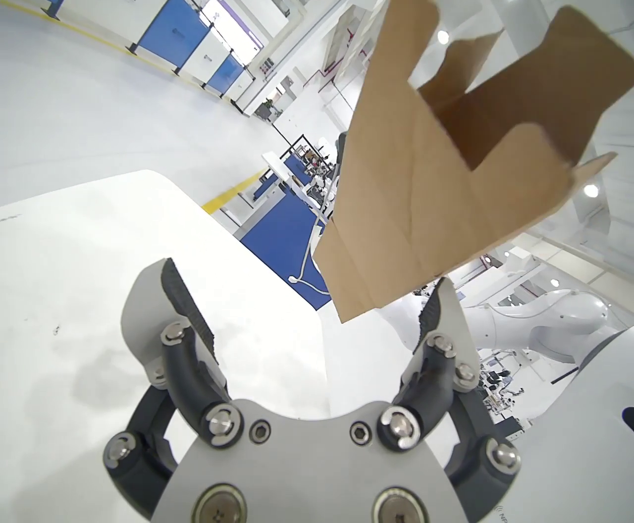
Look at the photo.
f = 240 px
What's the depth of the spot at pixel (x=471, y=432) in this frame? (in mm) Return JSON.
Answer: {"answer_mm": 70}
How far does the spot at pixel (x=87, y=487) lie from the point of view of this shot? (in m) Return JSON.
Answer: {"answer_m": 0.168}
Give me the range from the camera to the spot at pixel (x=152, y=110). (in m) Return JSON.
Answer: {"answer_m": 2.494}
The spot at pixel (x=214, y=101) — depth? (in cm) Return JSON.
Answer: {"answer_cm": 519.3}
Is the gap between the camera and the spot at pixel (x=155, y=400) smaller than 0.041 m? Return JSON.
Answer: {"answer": false}
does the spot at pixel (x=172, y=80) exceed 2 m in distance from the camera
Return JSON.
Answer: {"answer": true}
